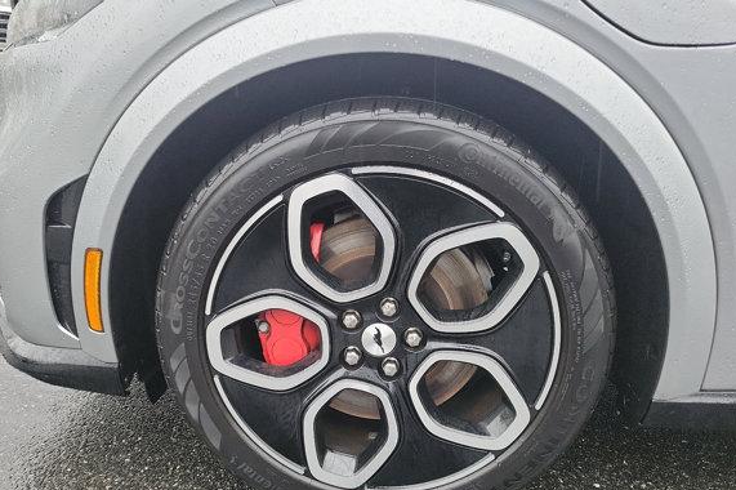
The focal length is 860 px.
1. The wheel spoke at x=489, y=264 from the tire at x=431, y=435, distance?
approx. 0.30 m
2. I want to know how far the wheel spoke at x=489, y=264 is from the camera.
approx. 1.44 m
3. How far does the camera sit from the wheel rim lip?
approx. 1.40 m
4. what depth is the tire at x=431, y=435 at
approx. 1.43 m
